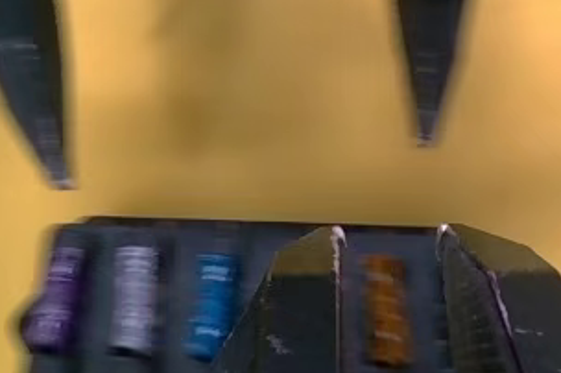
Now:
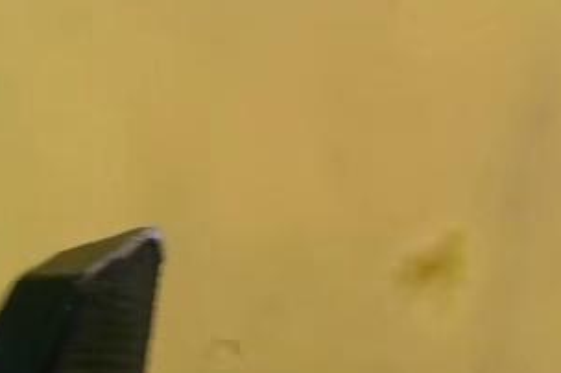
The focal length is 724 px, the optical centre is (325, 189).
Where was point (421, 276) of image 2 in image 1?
out of view
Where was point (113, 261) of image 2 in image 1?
on the gripper
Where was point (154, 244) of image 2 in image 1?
on the gripper
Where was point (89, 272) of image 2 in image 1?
on the gripper
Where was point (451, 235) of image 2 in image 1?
out of view
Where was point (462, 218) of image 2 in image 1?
out of view
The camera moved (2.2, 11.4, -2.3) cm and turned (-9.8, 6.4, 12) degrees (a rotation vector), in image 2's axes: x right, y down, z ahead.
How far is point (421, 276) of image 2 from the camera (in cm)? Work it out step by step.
Match in image 1: out of view, so can't triangulate
Depth by eye ≈ 16.1 cm
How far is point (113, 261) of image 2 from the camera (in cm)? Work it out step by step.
Match in image 1: it moves with the camera, so can't triangulate
Depth by eye ≈ 8.5 cm
